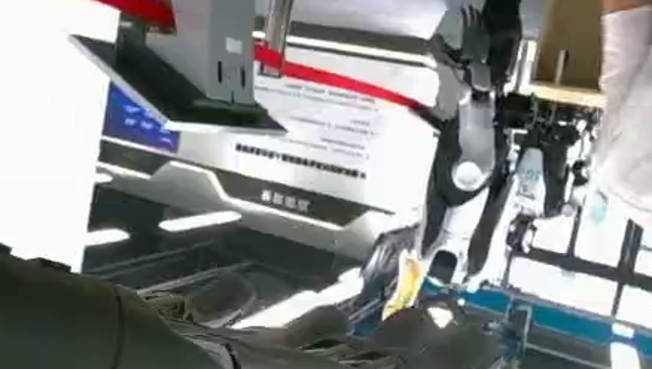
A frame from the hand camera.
Estimate the distance that separates point (x=168, y=51) and point (x=359, y=164). (in m) 6.29
From where the camera sits, does point (x=359, y=164) lie nearer than point (x=168, y=51)? Yes or no? no
Depth estimate for point (x=441, y=273), please. (in m) 1.92
Please tell me the depth of point (x=200, y=158) as seen from the camera. (in m) 8.60
